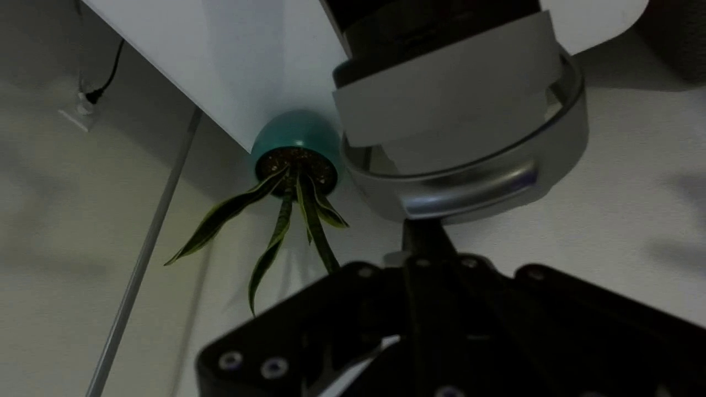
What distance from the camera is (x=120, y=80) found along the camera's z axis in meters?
1.124

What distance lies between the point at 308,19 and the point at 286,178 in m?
0.238

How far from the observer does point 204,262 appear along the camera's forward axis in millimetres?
1184

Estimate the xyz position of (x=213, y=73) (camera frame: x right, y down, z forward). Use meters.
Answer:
(-0.220, -0.199, 0.638)

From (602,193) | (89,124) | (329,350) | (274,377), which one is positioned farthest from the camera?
(89,124)

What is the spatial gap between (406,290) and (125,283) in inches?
41.62

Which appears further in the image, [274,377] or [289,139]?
[289,139]

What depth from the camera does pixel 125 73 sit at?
114.4cm

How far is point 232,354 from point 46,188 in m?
1.031

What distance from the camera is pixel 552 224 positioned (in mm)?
705

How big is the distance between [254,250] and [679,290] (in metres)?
0.883

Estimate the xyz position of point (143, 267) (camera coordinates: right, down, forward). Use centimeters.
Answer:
(-32.3, 10.4, 62.3)

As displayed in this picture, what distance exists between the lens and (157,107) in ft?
3.995

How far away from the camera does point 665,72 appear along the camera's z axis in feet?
2.381

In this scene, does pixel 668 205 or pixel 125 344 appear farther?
pixel 125 344

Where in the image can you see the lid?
(447, 105)

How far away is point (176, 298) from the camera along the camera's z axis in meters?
1.072

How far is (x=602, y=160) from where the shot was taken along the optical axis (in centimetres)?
71.5
